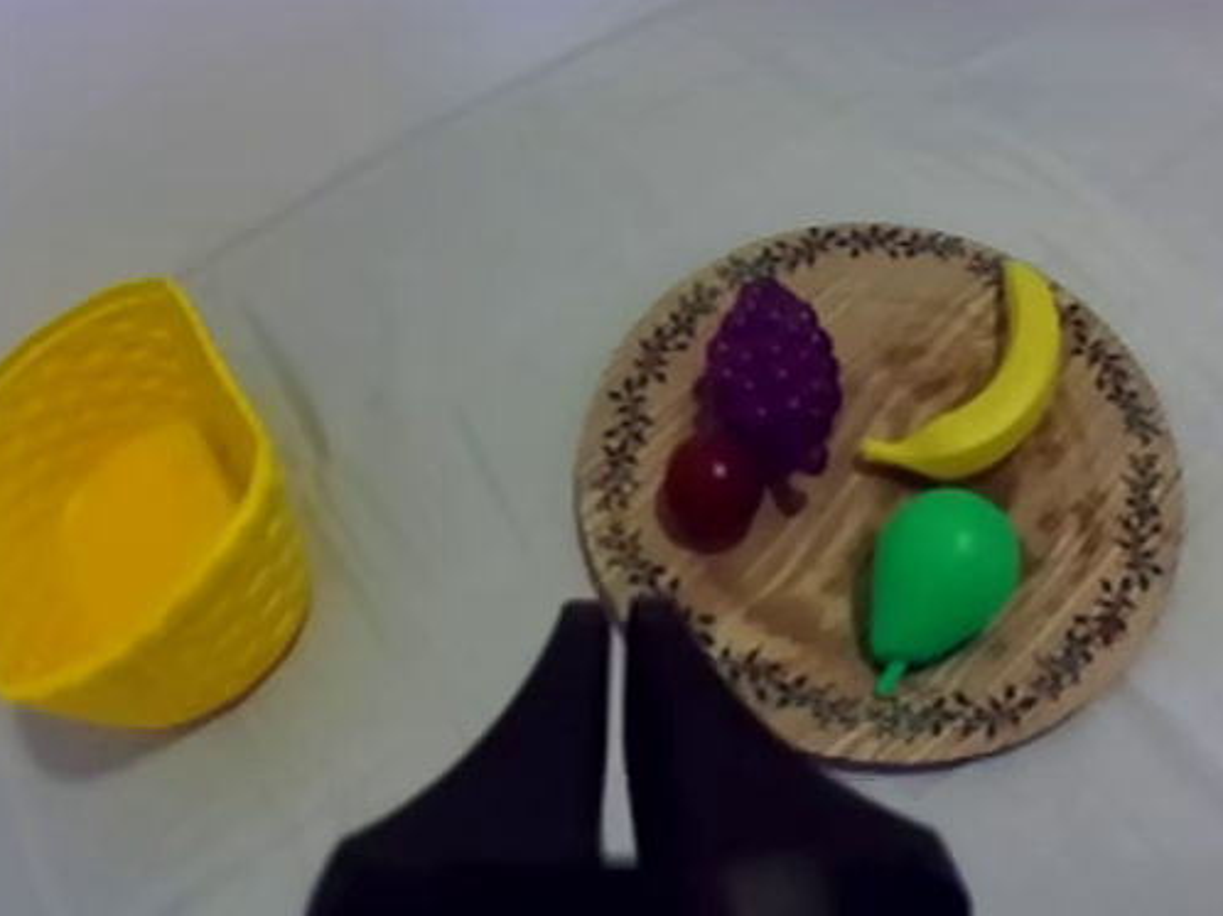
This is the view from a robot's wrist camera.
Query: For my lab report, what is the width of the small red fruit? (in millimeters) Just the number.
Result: 48
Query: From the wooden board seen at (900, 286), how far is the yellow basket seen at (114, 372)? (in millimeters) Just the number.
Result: 480
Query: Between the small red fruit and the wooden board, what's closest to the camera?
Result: small red fruit
